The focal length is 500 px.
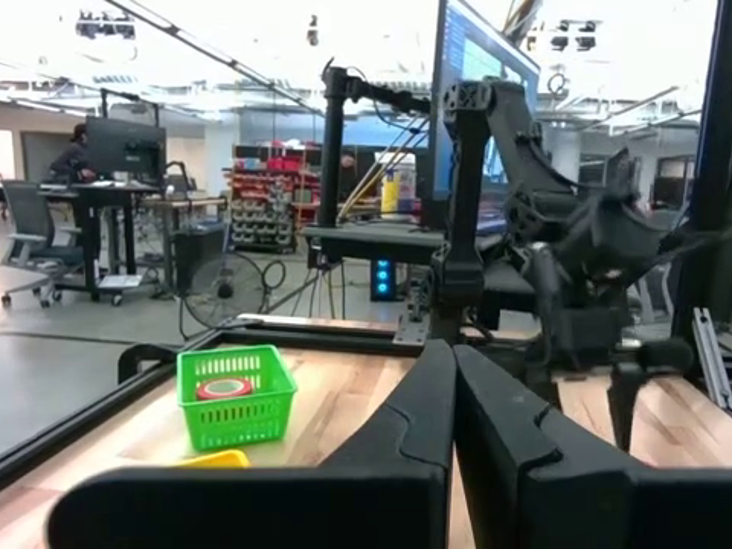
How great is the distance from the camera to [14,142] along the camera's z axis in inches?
182.90

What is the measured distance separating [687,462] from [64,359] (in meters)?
2.83

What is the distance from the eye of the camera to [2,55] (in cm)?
445.4

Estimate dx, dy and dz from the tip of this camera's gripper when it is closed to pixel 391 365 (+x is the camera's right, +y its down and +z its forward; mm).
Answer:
(17, 107, 584)

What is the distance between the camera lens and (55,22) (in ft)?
14.46

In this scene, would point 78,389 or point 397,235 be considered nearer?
point 397,235

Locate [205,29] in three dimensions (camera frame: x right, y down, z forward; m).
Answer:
(-1.387, -2.126, 4.410)

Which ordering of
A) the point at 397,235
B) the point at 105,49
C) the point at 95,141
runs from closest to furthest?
the point at 397,235
the point at 95,141
the point at 105,49

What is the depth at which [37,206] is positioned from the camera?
3502 millimetres

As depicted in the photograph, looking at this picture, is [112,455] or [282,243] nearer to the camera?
[112,455]

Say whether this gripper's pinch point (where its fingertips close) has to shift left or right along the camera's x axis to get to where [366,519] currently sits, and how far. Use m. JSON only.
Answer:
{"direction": "left", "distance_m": 0.019}

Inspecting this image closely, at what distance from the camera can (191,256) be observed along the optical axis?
10.945 ft

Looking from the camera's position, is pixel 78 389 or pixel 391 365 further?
pixel 78 389

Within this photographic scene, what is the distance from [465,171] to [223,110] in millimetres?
4447

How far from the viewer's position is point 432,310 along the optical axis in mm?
750

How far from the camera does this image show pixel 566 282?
0.42 m

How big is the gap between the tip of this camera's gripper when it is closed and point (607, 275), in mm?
346

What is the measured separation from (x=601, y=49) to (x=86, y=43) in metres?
4.42

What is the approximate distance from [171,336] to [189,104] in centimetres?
265.2

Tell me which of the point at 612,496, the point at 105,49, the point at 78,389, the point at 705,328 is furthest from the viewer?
the point at 105,49

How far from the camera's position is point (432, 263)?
29.64 inches

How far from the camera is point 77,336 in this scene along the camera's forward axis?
289.6 cm

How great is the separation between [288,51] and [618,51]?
9.211 ft

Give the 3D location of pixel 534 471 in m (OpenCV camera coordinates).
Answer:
(0.020, 0.023, 0.056)

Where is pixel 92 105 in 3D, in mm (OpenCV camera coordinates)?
(-2526, -1563, 4785)

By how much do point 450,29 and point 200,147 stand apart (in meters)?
4.36

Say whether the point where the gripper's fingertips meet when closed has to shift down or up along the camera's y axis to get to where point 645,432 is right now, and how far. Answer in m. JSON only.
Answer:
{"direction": "down", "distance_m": 0.156}
